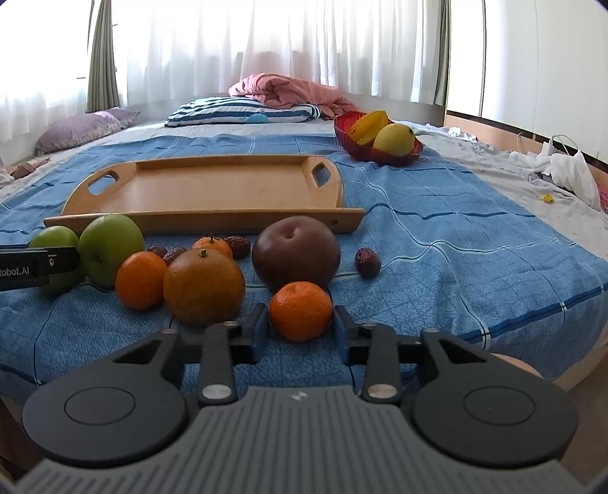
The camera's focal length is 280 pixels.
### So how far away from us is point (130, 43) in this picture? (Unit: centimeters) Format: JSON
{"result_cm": 127.7}

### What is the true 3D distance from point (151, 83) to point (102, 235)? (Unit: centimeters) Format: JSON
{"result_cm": 186.1}

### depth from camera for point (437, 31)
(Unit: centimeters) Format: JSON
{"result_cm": 140.9}

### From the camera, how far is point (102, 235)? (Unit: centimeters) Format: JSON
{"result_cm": 18.0}

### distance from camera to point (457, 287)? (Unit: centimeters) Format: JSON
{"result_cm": 19.0}

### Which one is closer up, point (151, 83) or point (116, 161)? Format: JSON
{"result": "point (116, 161)"}

